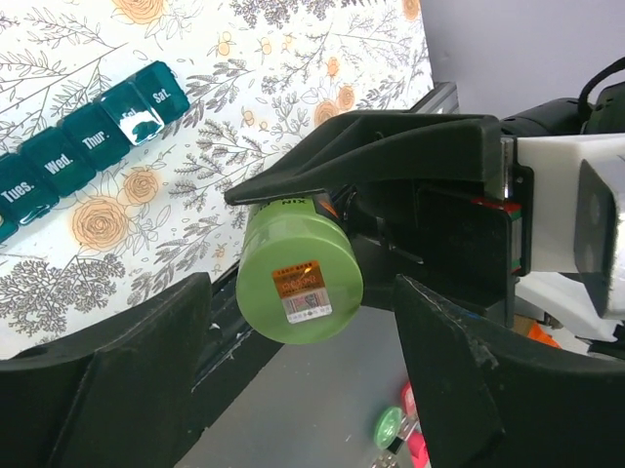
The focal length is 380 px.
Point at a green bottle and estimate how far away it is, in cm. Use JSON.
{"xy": [300, 278], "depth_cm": 14.6}
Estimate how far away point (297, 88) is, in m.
0.393
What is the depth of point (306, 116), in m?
0.409
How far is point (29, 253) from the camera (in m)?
0.259
